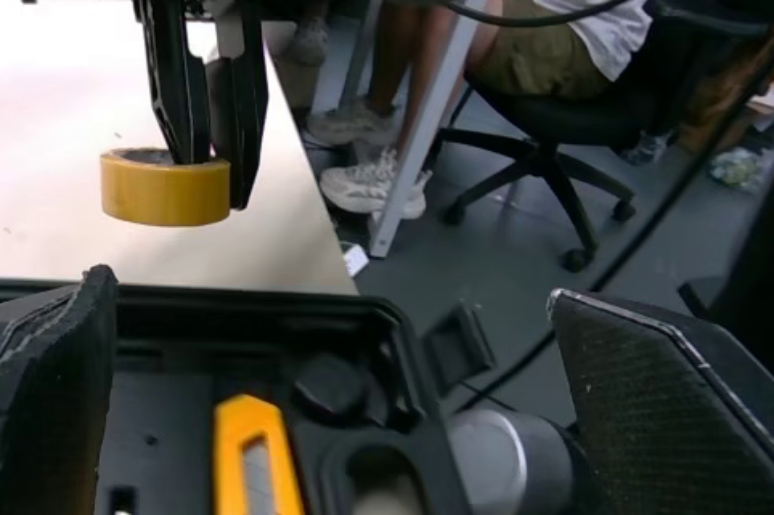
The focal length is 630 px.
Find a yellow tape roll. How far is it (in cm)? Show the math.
Position in the image: (145, 190)
Edges: (101, 186), (228, 186)
Apparent span = 228 - 101 = 127 px
Actual span ~ 4.7 cm
Distance = focal length * actual span / apparent span = 630 * 4.7 / 127 = 23.3 cm
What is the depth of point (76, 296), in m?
0.084
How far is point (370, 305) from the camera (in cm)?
26.3
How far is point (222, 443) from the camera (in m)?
0.220
